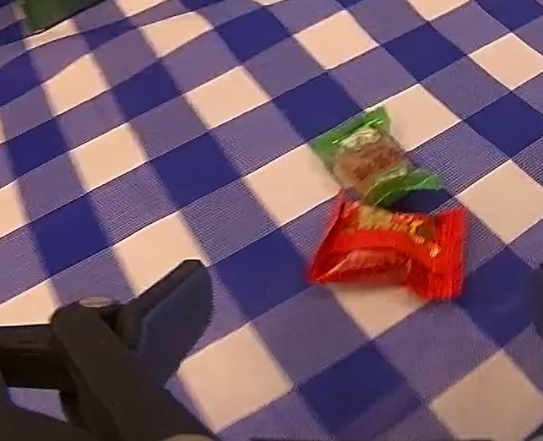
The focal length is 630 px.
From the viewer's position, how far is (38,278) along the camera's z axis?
222mm

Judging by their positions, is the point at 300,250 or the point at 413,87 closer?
the point at 300,250

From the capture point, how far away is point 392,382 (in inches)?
7.10

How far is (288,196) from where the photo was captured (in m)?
0.23

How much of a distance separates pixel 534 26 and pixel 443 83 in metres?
0.06

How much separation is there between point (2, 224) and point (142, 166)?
0.06 meters

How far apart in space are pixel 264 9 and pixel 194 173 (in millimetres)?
101

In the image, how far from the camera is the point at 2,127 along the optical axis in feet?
0.91

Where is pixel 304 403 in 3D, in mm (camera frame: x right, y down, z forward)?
(8, 54, 181)

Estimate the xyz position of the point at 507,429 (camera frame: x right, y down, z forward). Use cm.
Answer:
(6.4, 6.2, 16.4)

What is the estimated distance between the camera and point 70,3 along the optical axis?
0.32 m

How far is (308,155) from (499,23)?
0.12 metres

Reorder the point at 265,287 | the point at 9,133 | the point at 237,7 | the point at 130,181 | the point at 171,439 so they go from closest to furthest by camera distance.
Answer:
the point at 171,439, the point at 265,287, the point at 130,181, the point at 9,133, the point at 237,7

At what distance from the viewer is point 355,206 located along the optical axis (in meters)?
0.20

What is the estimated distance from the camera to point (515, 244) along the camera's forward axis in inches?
7.86

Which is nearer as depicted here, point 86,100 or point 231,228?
point 231,228

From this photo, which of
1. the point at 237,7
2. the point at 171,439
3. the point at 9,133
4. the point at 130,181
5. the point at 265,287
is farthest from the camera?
the point at 237,7

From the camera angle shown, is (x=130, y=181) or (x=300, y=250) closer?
(x=300, y=250)

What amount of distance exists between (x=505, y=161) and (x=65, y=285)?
6.57 inches

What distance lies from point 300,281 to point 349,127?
0.06 meters

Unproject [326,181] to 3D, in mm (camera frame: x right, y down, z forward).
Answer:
(20, -14, 230)

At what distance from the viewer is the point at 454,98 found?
0.805 feet

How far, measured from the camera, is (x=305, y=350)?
0.19 meters
